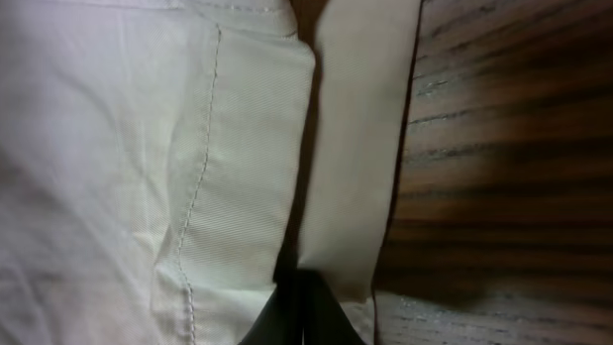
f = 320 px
[request] The surface at (466,188) — depth? Reply in plain English.
[reply] The distance between the lens and the surface at (466,188) is 77mm.
[request] The surface at (247,294) — depth? Reply in plain English.
[reply] The surface at (247,294) appears at a camera distance of 110mm.
[request] Say whether the surface at (579,242) is located less than 100mm from the camera that shot this. Write 1 for yes and 0 for no.
[reply] 1
[request] So how far away from us is the surface at (182,59) in this picture? Reply in plain English.
[reply] The surface at (182,59) has a depth from the camera of 100mm.
[request] How far from the camera would you say the surface at (572,308) is? Reply in plain English.
[reply] Measured from the camera, the surface at (572,308) is 75mm away.
